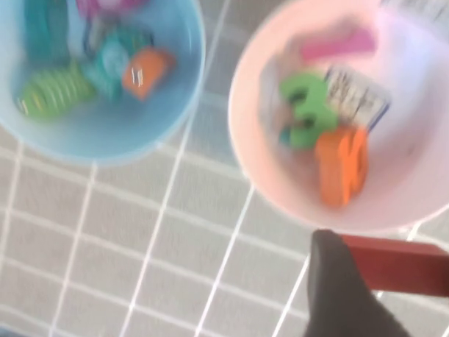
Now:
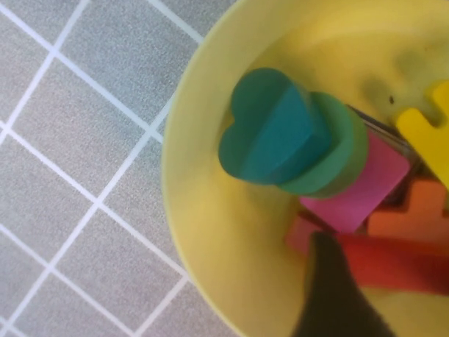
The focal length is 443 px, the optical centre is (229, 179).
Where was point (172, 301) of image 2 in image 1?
out of view
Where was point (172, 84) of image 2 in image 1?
out of view
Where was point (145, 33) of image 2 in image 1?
out of view
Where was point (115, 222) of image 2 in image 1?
out of view
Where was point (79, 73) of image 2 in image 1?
out of view
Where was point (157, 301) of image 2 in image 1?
out of view
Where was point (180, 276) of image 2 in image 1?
out of view
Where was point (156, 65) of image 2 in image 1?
out of view
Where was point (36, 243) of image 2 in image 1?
out of view
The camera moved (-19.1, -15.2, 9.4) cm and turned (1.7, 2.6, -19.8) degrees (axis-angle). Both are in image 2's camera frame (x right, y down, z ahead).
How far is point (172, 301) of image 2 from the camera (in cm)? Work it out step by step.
Match in image 1: out of view, so can't triangulate
Estimated depth: about 19.2 cm
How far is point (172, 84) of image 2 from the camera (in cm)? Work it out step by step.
Match in image 1: out of view, so can't triangulate
Estimated depth: about 17.2 cm
